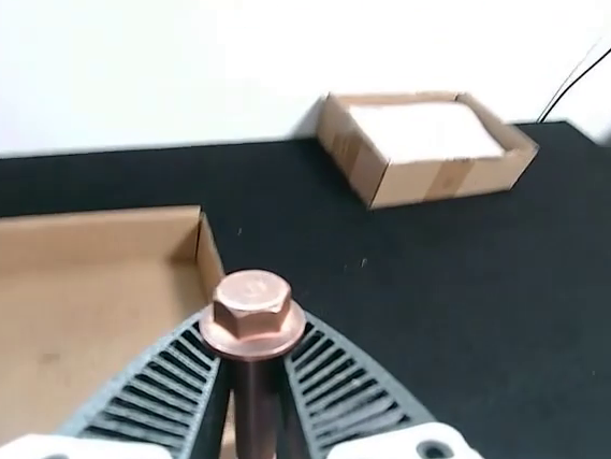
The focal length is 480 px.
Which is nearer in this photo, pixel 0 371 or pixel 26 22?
pixel 0 371

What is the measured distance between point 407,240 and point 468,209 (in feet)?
0.321

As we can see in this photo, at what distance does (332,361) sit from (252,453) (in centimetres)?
4.4

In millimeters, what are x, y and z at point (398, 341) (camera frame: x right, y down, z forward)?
(70, 84, 363)

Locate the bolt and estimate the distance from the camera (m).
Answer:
[251,316], 0.104 m

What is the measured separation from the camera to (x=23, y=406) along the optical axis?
26.8 centimetres

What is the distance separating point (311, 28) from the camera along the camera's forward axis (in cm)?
46.4

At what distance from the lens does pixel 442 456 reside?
0.079 meters

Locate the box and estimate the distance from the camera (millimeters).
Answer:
(76, 310), 326 millimeters

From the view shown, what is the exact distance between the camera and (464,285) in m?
0.422

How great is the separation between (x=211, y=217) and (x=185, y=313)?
0.121m

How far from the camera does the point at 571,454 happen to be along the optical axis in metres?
0.319

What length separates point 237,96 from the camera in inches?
19.03

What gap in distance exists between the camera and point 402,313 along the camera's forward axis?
386 millimetres

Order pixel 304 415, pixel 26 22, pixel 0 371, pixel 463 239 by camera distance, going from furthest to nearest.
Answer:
pixel 463 239 → pixel 26 22 → pixel 0 371 → pixel 304 415

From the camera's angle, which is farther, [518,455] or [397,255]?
[397,255]

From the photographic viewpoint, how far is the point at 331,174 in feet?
1.709

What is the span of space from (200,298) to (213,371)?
0.261 meters

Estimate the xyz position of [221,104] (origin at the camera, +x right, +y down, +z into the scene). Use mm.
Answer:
(-83, -123, 483)
